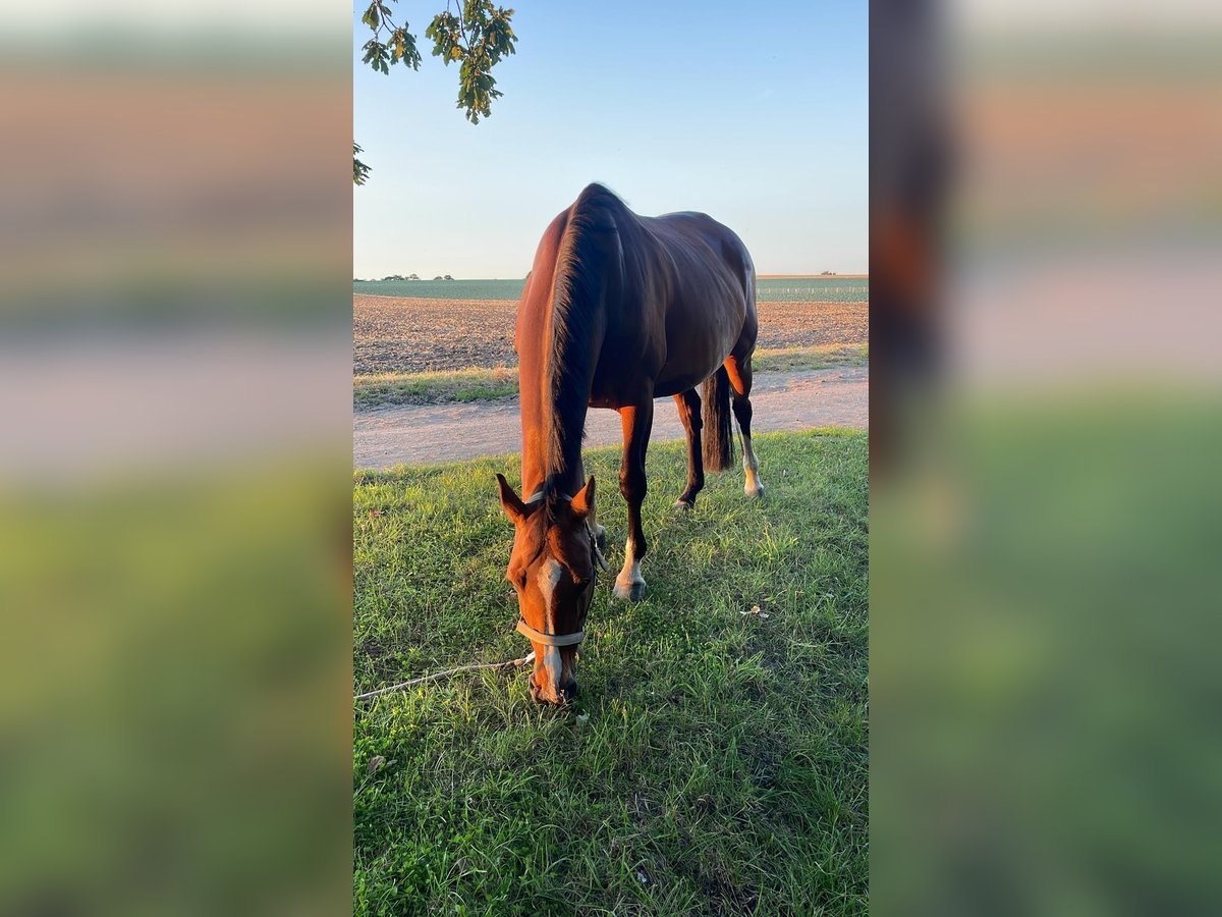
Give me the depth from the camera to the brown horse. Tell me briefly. Somewhere near 2.52 metres.
